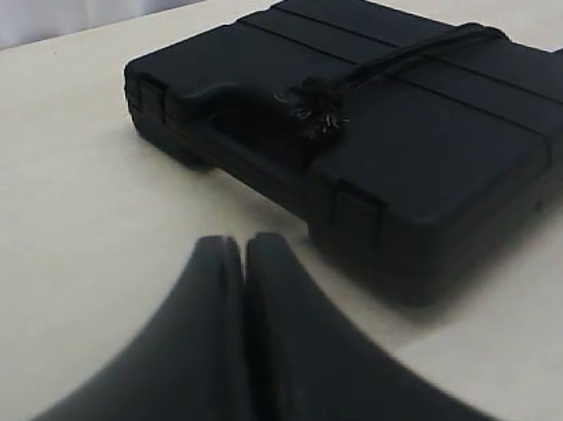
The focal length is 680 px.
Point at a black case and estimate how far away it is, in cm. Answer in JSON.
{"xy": [456, 145], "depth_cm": 36.3}
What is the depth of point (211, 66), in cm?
46.3
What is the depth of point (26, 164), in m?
0.489
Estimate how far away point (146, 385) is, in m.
0.070
